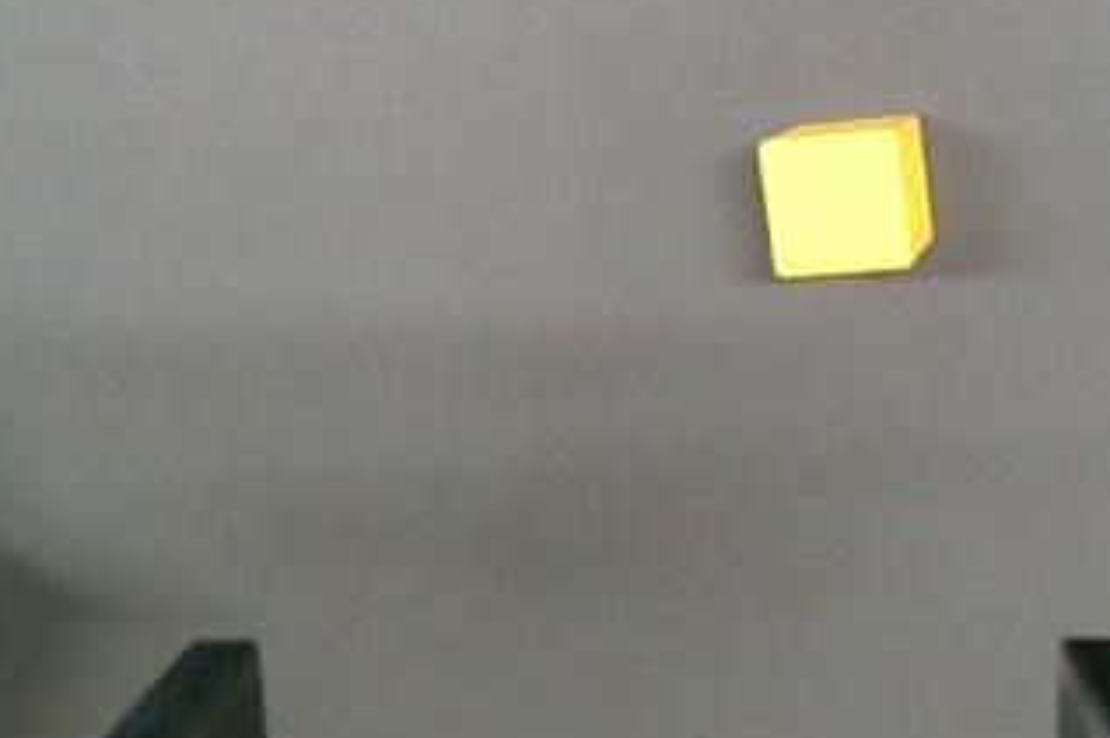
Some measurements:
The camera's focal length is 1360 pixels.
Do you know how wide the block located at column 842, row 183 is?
I'd estimate 5.6 cm.

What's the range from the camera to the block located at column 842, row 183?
About 47.4 cm from the camera.

